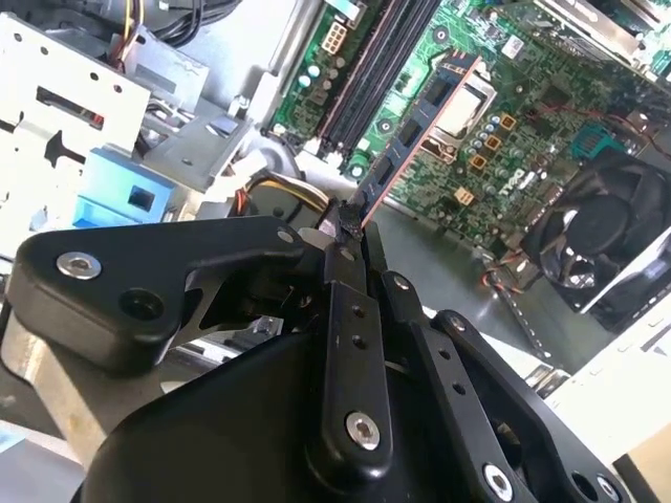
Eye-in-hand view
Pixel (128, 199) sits 196 millimeters from the camera.
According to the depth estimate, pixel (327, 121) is 313 millimeters from the camera.
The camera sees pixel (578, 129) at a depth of 337 millimeters.
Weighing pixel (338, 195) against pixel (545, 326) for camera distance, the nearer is pixel (545, 326).
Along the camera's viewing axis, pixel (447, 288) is 287 millimeters out.
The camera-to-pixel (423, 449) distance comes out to 73 millimeters.
